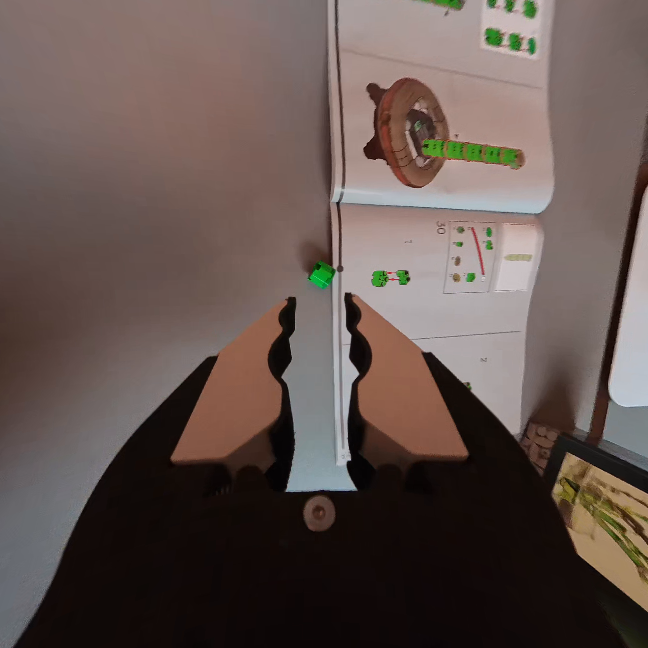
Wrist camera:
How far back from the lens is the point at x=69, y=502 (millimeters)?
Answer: 171 millimeters.
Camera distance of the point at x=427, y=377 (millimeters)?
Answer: 85 millimeters.
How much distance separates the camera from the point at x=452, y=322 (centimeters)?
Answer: 22.0 centimeters.
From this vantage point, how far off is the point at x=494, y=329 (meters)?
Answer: 0.231 meters.
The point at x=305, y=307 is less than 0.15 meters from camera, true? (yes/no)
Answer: No.
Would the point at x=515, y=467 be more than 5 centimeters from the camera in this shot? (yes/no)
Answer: Yes.
